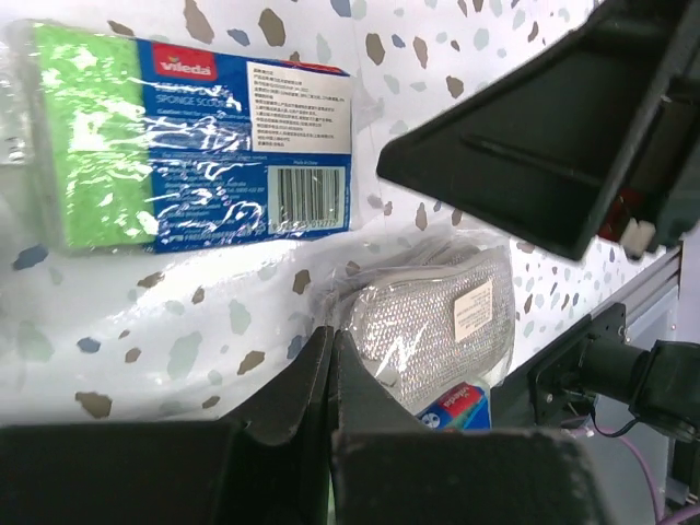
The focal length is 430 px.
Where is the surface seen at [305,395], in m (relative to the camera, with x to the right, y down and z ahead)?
(-0.011, 0.026, 0.087)

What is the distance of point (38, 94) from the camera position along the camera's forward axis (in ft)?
0.426

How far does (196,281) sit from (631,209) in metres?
0.201

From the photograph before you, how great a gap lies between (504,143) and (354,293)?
0.127 metres

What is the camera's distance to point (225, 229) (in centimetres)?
17.0

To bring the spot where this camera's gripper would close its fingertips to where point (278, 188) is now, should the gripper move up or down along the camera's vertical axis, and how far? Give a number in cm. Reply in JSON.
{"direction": "up", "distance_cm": 5.7}

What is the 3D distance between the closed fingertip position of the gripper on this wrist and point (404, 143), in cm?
7.5

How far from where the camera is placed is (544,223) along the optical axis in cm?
13.5

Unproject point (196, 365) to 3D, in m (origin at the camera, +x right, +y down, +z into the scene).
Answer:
(-0.090, 0.056, 0.238)

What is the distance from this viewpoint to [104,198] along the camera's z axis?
0.143 metres

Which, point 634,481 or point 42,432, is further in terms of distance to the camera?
point 634,481

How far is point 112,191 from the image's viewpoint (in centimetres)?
14.4

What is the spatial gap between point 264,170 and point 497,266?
0.603 feet

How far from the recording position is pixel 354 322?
23.8 cm

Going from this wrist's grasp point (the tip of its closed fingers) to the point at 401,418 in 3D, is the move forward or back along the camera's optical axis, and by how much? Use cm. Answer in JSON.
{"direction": "back", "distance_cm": 7.3}

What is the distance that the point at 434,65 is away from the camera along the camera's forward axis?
0.993ft

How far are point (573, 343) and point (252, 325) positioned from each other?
37.9 cm

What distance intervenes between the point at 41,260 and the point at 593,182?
222mm

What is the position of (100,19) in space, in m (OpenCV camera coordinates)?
(-0.113, -0.109, 0.186)

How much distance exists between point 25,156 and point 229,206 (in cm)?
9.3

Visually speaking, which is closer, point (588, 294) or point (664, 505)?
point (588, 294)

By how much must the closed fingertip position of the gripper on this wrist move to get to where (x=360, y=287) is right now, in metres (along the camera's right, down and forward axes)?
(0.010, -0.012, 0.096)

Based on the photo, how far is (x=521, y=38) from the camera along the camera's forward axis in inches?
13.91

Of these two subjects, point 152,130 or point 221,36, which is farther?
point 221,36

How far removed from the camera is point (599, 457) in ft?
1.919

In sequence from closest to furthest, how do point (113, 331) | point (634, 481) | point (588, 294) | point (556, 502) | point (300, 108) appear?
1. point (556, 502)
2. point (300, 108)
3. point (113, 331)
4. point (588, 294)
5. point (634, 481)

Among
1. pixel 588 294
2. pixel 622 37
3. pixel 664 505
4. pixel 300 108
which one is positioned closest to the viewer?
pixel 622 37
